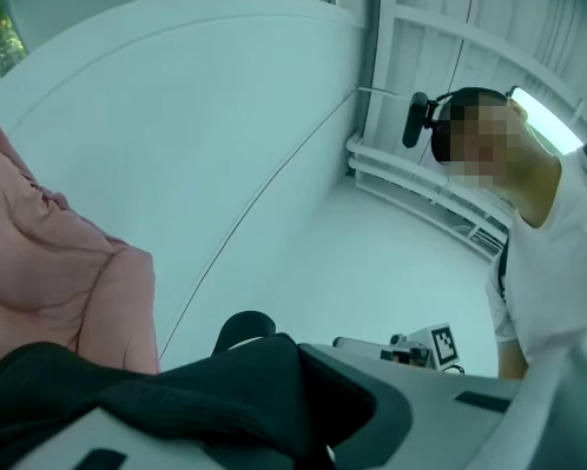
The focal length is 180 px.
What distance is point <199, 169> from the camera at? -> Approximately 52 centimetres.
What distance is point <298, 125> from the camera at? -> Approximately 86 centimetres.
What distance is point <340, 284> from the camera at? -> Approximately 131 centimetres.
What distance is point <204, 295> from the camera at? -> Approximately 75 centimetres.
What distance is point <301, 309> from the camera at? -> Approximately 122 centimetres.
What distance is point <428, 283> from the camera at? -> Approximately 126 centimetres.
